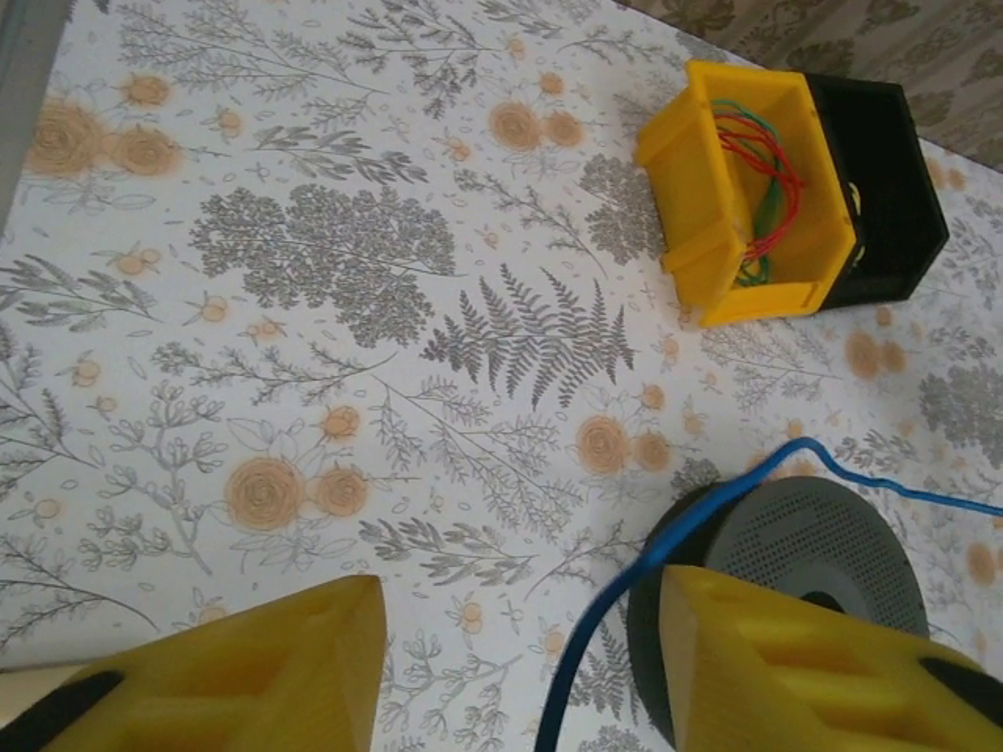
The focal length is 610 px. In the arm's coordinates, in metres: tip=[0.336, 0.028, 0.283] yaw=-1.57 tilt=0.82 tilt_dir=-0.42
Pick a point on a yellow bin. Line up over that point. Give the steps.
Yellow bin: at (709, 195)
Going straight down, the gripper lands at: (318, 565)
Offset right in the image ~ 0.235 m
Offset up in the image ~ 0.243 m
Image right, in the arm's axes = (cos(yaw), sin(yaw)) = (cos(-1.57), sin(-1.57)) = (0.001, -1.000)
Image up, in the arm's axes = (-sin(yaw), cos(yaw)) = (1.000, 0.001)
Move = offset right * image right + offset up * image up = 0.235 * (0.001, -1.000) + 0.243 * (1.000, 0.001) = (0.243, -0.235) m
Goal = tip + move = (0.336, 0.028) + (0.243, -0.235) = (0.579, -0.207) m
Length of the move = sqrt(0.243**2 + (-0.235)**2) = 0.338 m
Lined up already (within 0.02 m)? 0.338 >= 0.02, so no
